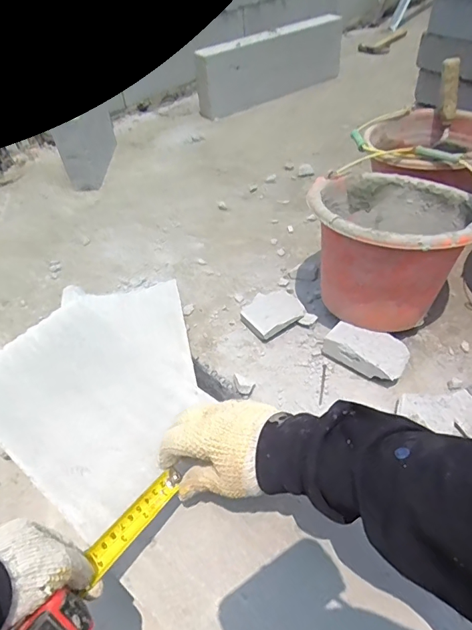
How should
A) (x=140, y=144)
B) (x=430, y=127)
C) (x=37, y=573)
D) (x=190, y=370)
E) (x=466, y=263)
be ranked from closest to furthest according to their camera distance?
(x=37, y=573) → (x=190, y=370) → (x=466, y=263) → (x=430, y=127) → (x=140, y=144)

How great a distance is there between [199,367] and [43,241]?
0.56 meters

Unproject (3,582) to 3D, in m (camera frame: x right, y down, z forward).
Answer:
(-0.140, 0.160, 0.268)

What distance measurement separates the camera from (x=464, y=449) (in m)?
0.28

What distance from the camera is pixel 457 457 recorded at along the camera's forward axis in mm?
280

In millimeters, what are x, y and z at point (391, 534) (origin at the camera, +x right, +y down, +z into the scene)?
(105, 148, 302)

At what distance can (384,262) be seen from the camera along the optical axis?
0.64 m

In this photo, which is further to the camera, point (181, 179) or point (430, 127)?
point (181, 179)

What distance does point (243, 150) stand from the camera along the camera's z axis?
137.6 centimetres

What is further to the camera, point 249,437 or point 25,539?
point 249,437

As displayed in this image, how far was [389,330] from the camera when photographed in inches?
28.62

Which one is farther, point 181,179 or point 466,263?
point 181,179

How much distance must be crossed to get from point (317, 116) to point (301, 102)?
0.15 meters

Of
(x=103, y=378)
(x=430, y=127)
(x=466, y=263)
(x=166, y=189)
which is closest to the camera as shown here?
(x=103, y=378)

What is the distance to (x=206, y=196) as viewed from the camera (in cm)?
115.9

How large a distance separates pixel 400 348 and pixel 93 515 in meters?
0.52

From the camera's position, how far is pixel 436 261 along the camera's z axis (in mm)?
647

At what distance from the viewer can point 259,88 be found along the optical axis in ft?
5.28

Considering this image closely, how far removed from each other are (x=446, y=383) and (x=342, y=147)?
85.5 centimetres

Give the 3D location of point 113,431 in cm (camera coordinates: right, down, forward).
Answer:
(-13.8, 13.2, 50.6)

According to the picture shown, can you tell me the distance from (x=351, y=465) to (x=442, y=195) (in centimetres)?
63.9

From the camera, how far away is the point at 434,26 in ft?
3.34

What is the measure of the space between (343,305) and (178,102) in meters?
1.24
